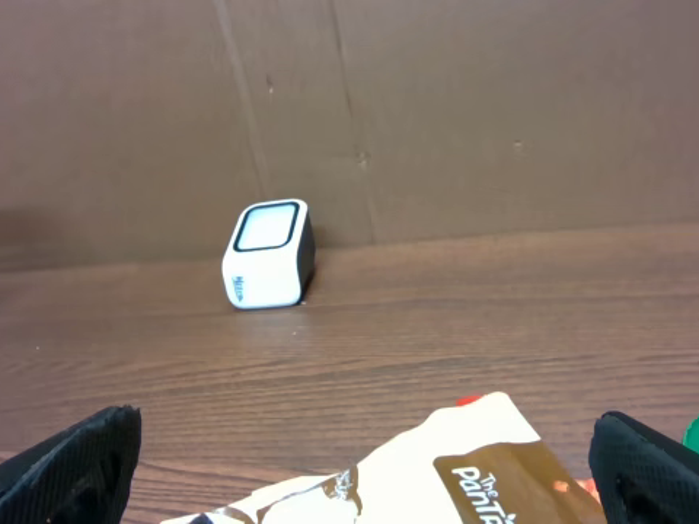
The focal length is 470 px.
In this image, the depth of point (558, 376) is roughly thirty-five centimetres.
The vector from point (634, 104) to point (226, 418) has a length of fifty-two centimetres.
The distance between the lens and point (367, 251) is sixty-four centimetres.
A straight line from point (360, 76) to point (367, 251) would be twenty-two centimetres long.
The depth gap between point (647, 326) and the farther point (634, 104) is twelve centimetres.
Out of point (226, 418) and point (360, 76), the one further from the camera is point (360, 76).
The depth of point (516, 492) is twenty-two centimetres.
